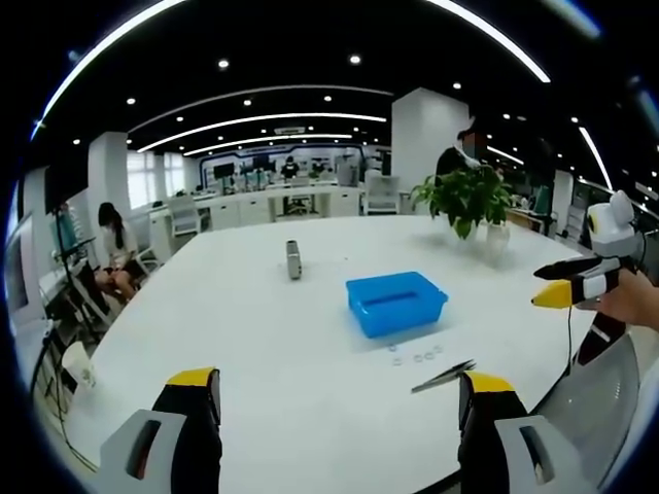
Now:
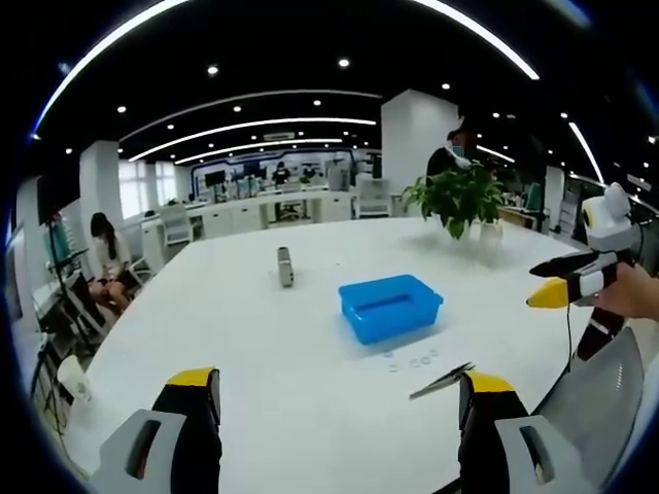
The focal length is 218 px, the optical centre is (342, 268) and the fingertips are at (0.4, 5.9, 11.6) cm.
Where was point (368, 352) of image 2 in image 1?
[373, 345]
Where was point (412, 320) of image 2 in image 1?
[417, 317]
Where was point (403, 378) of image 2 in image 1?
[406, 372]
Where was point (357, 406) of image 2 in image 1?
[361, 398]
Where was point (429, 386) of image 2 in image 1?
[431, 381]
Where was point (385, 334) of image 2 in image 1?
[391, 329]
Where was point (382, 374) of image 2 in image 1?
[386, 368]
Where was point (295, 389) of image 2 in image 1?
[299, 380]
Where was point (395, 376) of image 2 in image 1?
[399, 369]
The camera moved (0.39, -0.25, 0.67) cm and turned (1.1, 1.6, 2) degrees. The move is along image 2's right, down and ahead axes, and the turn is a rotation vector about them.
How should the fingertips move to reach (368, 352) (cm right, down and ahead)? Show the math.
Match in image 1: (373, 345)
Lens distortion: small
With the camera's turn undone = (373, 345) rotated by (-1.1, -1.6, -2) degrees = (370, 348)
Shift in y = 348 − 352 = -4 px, too small to triangulate
Depth by eye ≈ 32.6 cm
Right of the camera ≈ 4.1 cm
Down from the camera ≈ 13.4 cm
Offset = (right, down, depth) − fingertips = (4.1, 13.4, 32.6) − (0.4, 5.9, 11.6) = (3.7, 7.5, 21.0) cm
Between the fingers? no
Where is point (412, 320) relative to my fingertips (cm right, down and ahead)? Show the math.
Match in image 1: (417, 317)
Lens distortion: small
With the camera's turn undone = (417, 317) rotated by (-1.1, -1.6, -2) degrees = (412, 318)
Shift in y = 318 − 320 = -2 px, too small to triangulate
Depth by eye ≈ 35.4 cm
Right of the camera ≈ 12.1 cm
Down from the camera ≈ 9.0 cm
Offset = (right, down, depth) − fingertips = (12.1, 9.0, 35.4) − (0.4, 5.9, 11.6) = (11.7, 3.1, 23.8) cm
Between the fingers? no
